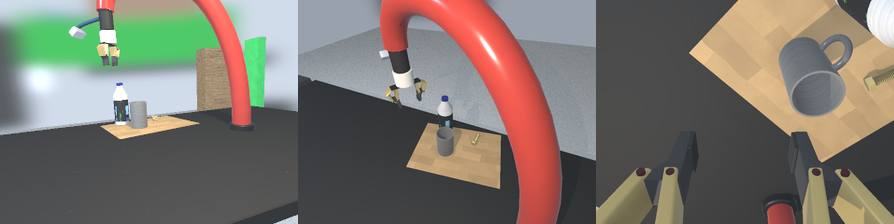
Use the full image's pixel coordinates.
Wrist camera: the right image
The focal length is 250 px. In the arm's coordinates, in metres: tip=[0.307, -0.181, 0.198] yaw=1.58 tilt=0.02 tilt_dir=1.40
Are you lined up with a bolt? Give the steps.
Bolt: at (882, 78)
Where the gripper would land: (740, 19)
Offset right in the image ~ 0.236 m
Offset up in the image ~ -0.092 m
Image right, in the arm's axes = (cos(yaw), sin(yaw)) = (cos(1.58), sin(1.58)) = (-0.009, 1.000)
Image up, in the arm's axes = (-sin(yaw), cos(yaw)) = (-1.000, -0.009)
Move = offset right * image right + offset up * image up = 0.236 * (-0.009, 1.000) + (-0.092) * (-1.000, -0.009) = (0.090, 0.237) m
Goal = tip + move = (0.307, -0.181) + (0.090, 0.237) = (0.397, 0.056) m
Length of the move = sqrt(0.090**2 + 0.237**2) = 0.254 m
Lined up (within 0.02 m)? 0.254 >= 0.02, so no
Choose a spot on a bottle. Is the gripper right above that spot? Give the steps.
Bottle: at (884, 5)
Where the gripper would land: (740, 19)
Offset right in the image ~ 0.134 m
Offset up in the image ~ 0.056 m
Image right, in the arm's axes = (cos(yaw), sin(yaw)) = (cos(1.58), sin(1.58)) = (-0.009, 1.000)
Image up, in the arm's axes = (-sin(yaw), cos(yaw)) = (-1.000, -0.009)
Move = offset right * image right + offset up * image up = 0.134 * (-0.009, 1.000) + 0.056 * (-1.000, -0.009) = (-0.057, 0.133) m
Goal = tip + move = (0.307, -0.181) + (-0.057, 0.133) = (0.250, -0.048) m
Length of the move = sqrt((-0.057)**2 + 0.133**2) = 0.145 m
Lined up (within 0.02 m)? 0.145 >= 0.02, so no
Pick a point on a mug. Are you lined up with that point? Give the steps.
Mug: at (817, 86)
Where the gripper would land: (740, 19)
Offset right in the image ~ 0.119 m
Offset up in the image ~ -0.089 m
Image right, in the arm's axes = (cos(yaw), sin(yaw)) = (cos(1.58), sin(1.58)) = (-0.009, 1.000)
Image up, in the arm's axes = (-sin(yaw), cos(yaw)) = (-1.000, -0.009)
Move = offset right * image right + offset up * image up = 0.119 * (-0.009, 1.000) + (-0.089) * (-1.000, -0.009) = (0.088, 0.120) m
Goal = tip + move = (0.307, -0.181) + (0.088, 0.120) = (0.395, -0.061) m
Length of the move = sqrt(0.088**2 + 0.120**2) = 0.149 m
Lined up (within 0.02 m)? 0.149 >= 0.02, so no
